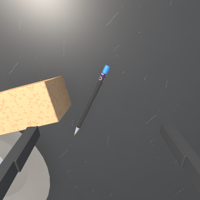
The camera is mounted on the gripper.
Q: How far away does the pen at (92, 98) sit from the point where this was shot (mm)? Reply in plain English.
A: Close to 235 millimetres.
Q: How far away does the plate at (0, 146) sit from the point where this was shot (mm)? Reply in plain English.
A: Close to 268 millimetres.
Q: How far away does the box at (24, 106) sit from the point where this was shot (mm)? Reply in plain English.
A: Close to 170 millimetres.
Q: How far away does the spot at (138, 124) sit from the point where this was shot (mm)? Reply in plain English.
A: Close to 255 millimetres.
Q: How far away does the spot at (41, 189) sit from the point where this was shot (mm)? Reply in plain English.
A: Close to 275 millimetres.
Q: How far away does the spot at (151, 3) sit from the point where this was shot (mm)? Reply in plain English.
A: Close to 205 millimetres.
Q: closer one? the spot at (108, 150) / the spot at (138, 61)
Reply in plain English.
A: Closer: the spot at (138, 61)
